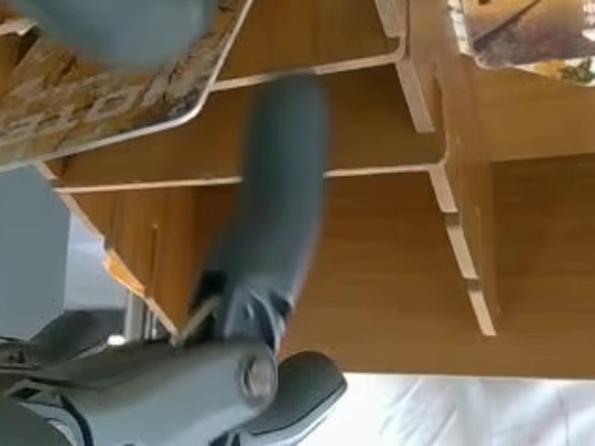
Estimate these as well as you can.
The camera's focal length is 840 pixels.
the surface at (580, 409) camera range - 0.79 meters
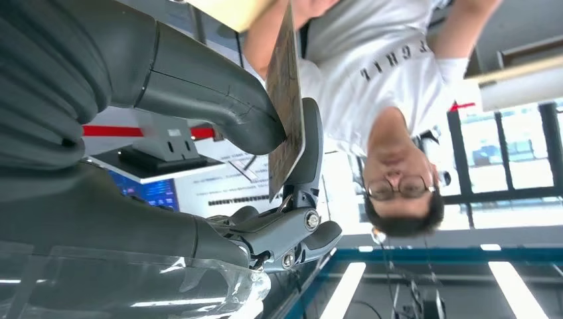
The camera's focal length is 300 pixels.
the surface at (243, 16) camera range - 0.62 meters
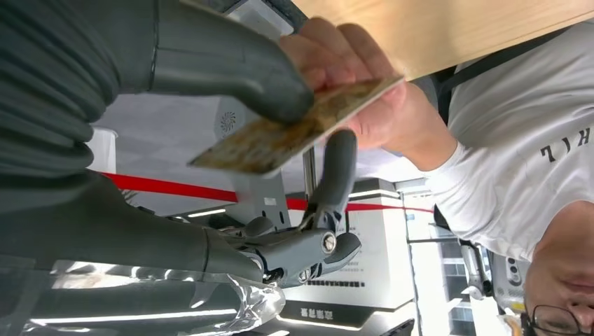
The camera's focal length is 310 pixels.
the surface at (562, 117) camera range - 0.61 meters
